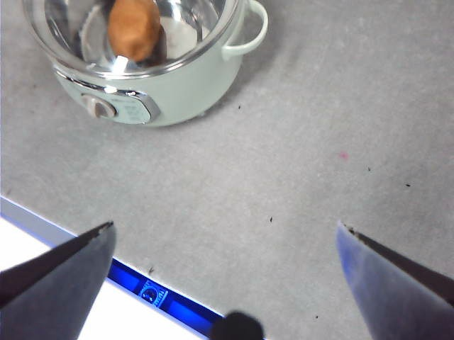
Question: In the wrist camera image, does the gripper need to move up or down to point straight at the lid?
Answer: up

Question: Is the orange-brown potato at a distance of less than 0.23 meters from the tips of the gripper fingers? Return a boolean.
Answer: false

Question: distance gripper fingertips→the pot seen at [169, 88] (m)? Digits only.
Answer: 0.255

Question: How deep is the lid relative to the fingertips, in the gripper's pointing direction (m)? Digits only.
Answer: 0.320

Question: Estimate the left/right move needed to align the gripper with the lid. Give it in m. Digits only. Positive means left.
Answer: +0.201

